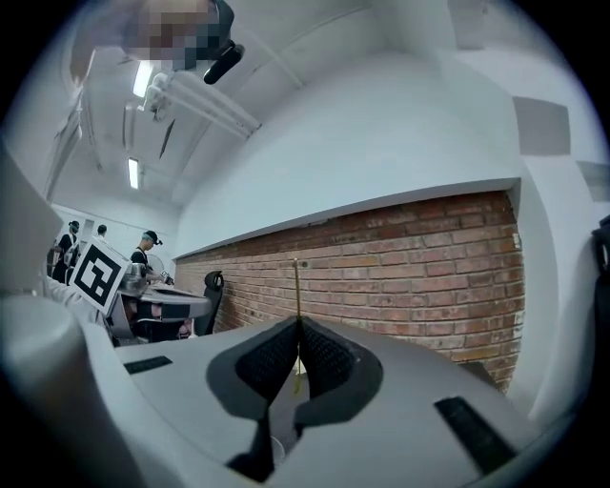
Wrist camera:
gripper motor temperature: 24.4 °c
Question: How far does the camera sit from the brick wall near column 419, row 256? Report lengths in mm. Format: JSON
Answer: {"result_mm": 490}

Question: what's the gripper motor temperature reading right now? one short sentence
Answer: the gripper motor is reading 24.4 °c.

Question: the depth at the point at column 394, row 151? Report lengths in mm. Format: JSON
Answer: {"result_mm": 494}

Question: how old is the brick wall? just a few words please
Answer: can't tell from the photo

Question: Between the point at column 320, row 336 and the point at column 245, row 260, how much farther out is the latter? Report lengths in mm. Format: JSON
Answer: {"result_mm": 1056}

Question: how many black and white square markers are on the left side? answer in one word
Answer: one

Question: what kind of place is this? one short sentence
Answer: it's an indoor room with white walls, ceiling lights and some people working in the background.

